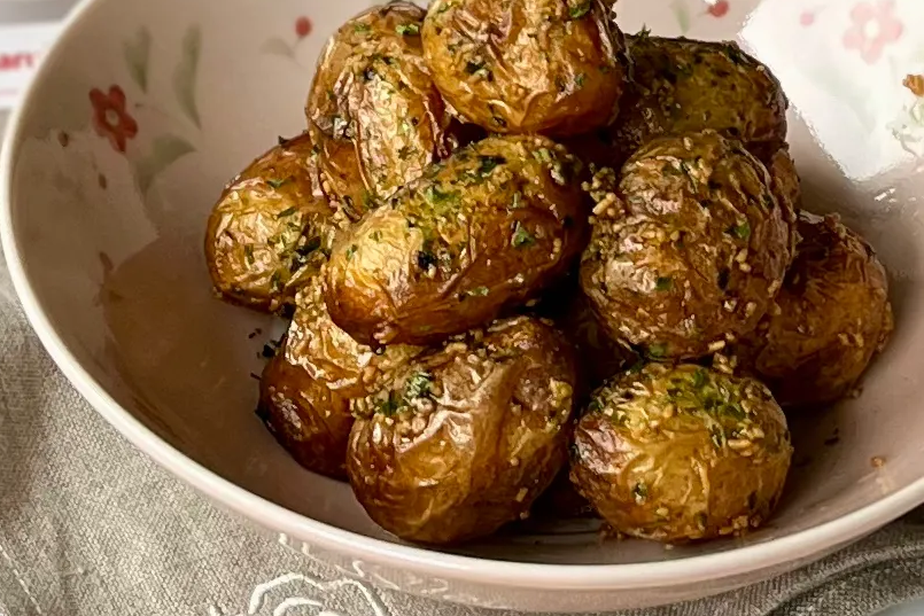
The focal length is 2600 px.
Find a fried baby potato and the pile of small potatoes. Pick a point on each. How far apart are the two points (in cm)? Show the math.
Fried baby potato: at (459, 243), depth: about 41.6 cm
Pile of small potatoes: at (544, 267), depth: about 42.2 cm
Offset in the image plane: about 1.5 cm
Depth offset = 42.2 - 41.6 = 0.6 cm
Total distance = sqrt(offset in the image plane^2 + depth offset^2) = sqrt(1.5^2 + 0.6^2) = 1.6 cm
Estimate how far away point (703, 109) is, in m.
0.445
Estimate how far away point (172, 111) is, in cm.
49.4
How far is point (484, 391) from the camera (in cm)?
41.4
